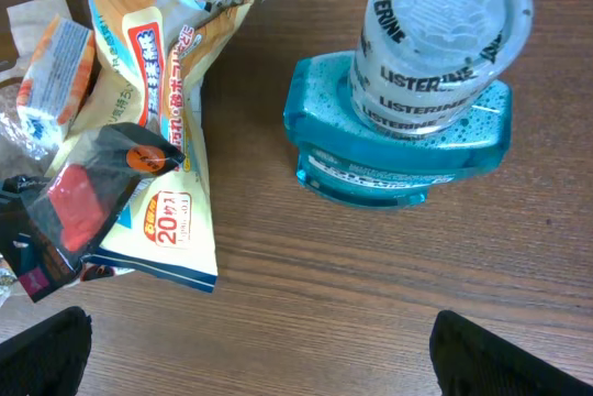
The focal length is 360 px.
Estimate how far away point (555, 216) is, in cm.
21.8
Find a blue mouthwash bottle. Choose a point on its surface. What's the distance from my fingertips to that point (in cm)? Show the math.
Where the fingertips would meet: pixel (258, 328), depth ~ 9.5 cm
Blue mouthwash bottle: pixel (398, 109), depth ~ 8.1 cm
Forward = object depth - fingertip depth = 8.1 - 9.5 = -1.4 cm
Right of the fingertips ~ 3.2 cm
Down from the fingertips ~ -5.5 cm
Straight-line distance = sqrt(forward**2 + right**2 + down**2) = sqrt((-1.4)**2 + 3.2**2 + (-5.5)**2) = 6.5 cm
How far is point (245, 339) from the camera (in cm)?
23.9
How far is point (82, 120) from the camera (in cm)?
24.7
